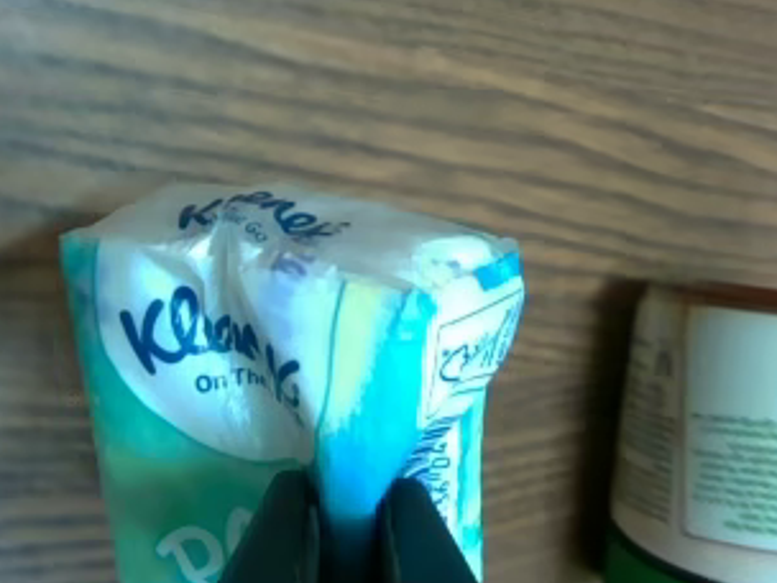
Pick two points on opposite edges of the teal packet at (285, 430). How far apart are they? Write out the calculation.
Actual size ≈ 5.0 cm
Edges: (95, 430), (481, 430)
Size in pixels = 481 - 95 = 386 px
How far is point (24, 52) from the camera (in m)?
0.136
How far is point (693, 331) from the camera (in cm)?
18.0
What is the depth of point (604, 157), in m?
0.209
